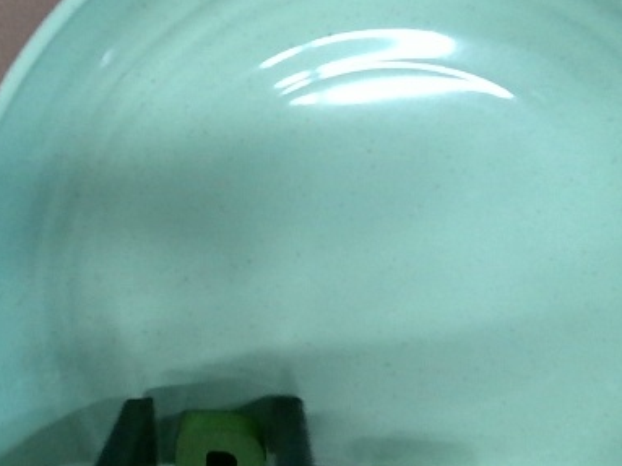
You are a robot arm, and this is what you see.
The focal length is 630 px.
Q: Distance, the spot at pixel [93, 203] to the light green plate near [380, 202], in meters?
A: 0.068m
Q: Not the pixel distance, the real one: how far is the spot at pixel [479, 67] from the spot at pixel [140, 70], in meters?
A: 0.076m
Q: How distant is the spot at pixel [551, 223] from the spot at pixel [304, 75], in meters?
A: 0.067m
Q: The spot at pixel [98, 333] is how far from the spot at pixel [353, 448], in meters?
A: 0.070m
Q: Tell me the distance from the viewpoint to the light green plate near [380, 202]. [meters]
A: 0.150m
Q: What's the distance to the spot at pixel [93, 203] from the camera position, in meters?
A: 0.144m
